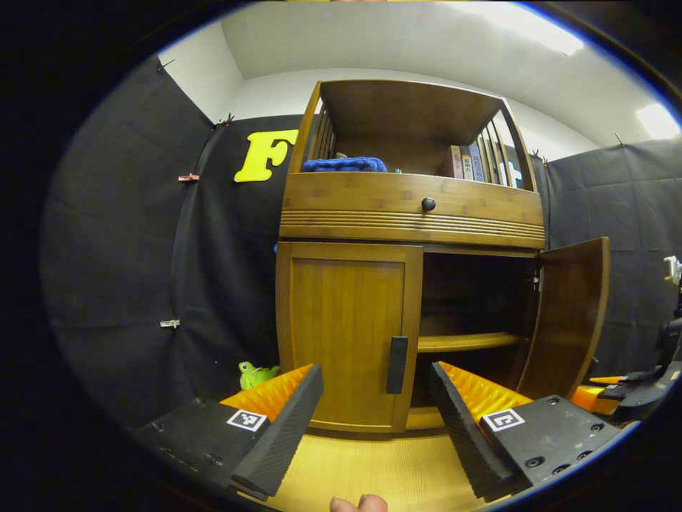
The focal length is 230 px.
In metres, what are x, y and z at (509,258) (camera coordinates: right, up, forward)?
(0.433, -0.006, 0.472)

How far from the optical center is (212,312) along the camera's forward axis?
34.19 inches

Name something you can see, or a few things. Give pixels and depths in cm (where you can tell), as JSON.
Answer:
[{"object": "blue cloth", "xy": [344, 165], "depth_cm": 48.0}, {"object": "small green toy frog", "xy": [255, 373], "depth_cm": 54.1}, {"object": "round dark knob", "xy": [428, 204], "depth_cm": 37.8}, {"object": "shelf", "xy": [469, 342], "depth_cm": 39.2}, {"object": "black cloth wall", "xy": [121, 270]}, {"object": "pale wooden table", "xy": [377, 469]}]

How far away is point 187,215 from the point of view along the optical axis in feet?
2.782

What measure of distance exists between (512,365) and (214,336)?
111.3 centimetres

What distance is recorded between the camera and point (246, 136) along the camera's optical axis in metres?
0.926

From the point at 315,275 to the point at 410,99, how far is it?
0.678m

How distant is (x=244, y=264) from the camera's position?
884 mm

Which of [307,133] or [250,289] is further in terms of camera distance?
[250,289]

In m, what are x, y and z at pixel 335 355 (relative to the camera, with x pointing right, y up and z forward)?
(-0.017, -0.223, 0.413)

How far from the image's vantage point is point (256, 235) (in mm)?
888

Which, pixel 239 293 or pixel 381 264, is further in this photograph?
pixel 239 293

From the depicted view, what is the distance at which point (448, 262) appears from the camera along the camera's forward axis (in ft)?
2.320

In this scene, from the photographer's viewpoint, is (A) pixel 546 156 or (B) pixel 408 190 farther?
(A) pixel 546 156

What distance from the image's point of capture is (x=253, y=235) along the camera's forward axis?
88.9 centimetres

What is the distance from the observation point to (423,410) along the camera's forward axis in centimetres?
47.3

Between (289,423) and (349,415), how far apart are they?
470mm

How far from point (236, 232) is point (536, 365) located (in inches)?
43.05
